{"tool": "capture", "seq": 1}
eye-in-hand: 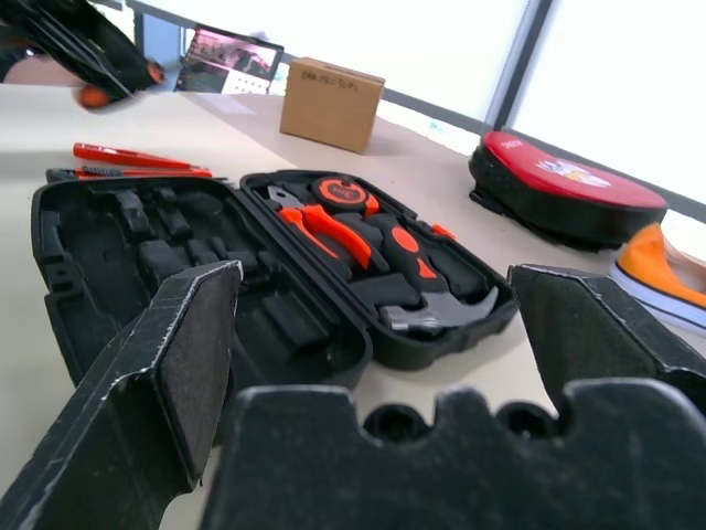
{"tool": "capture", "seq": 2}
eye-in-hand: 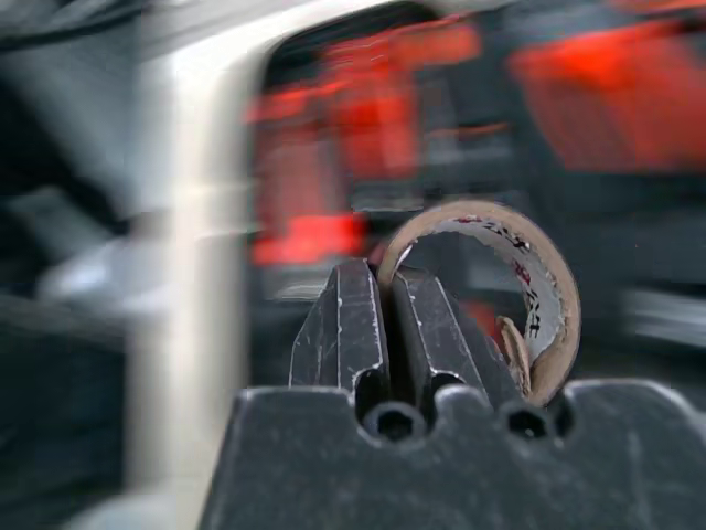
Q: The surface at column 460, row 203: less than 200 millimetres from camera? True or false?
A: true
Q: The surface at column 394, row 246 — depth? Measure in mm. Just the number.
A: 89
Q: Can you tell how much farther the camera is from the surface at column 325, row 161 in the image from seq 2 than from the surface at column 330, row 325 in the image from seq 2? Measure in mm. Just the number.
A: 139
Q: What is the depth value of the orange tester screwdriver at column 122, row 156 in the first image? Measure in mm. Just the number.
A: 412
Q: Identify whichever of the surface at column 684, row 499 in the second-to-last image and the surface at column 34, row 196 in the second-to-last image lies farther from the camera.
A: surface at column 34, row 196 in the second-to-last image
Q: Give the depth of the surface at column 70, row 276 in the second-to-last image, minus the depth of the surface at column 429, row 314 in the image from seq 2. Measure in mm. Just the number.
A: 161
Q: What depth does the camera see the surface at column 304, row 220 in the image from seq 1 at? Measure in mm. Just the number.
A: 358
